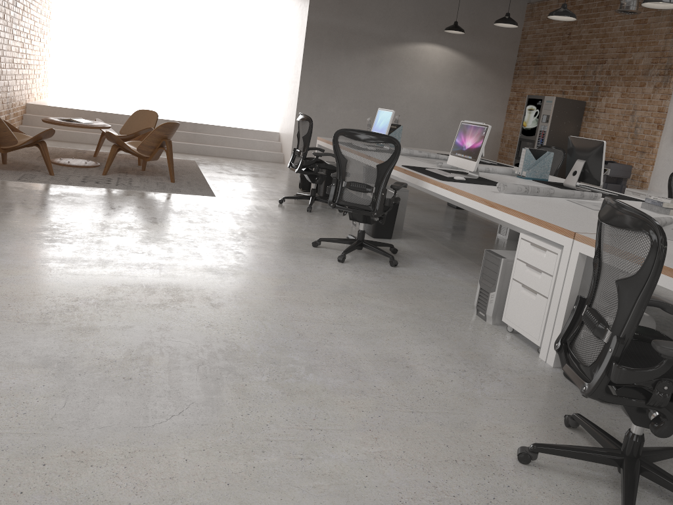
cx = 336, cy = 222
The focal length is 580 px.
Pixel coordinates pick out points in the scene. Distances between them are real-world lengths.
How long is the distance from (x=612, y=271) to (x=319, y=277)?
2.49m

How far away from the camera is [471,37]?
11.0 meters

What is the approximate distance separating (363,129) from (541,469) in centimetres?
887

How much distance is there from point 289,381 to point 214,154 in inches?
329

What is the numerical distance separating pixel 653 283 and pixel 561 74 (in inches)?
361

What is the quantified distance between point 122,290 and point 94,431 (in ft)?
4.90

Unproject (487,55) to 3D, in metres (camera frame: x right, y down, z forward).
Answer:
(2.90, -3.20, 11.14)

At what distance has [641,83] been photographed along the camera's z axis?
27.8ft

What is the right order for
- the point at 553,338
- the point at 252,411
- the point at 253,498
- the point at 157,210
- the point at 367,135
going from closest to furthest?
the point at 253,498 → the point at 252,411 → the point at 553,338 → the point at 367,135 → the point at 157,210

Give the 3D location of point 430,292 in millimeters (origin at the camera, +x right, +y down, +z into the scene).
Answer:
(694, 518, 4312)

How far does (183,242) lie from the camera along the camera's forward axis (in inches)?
186

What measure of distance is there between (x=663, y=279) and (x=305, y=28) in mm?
8434

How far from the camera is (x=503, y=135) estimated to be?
11.6 m

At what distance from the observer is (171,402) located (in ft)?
7.83

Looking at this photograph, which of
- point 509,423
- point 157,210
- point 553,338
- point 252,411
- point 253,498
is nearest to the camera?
point 253,498

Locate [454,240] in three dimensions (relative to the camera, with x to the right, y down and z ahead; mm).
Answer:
(1267, 186, 6253)

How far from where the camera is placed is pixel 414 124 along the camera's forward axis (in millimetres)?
11020

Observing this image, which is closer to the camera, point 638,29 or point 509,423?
point 509,423

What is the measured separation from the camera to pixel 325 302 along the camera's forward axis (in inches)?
150

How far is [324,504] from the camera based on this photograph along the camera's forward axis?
1.91 meters

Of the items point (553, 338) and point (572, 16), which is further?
point (572, 16)

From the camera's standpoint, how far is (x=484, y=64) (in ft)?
36.6

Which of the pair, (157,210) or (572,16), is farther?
(572,16)
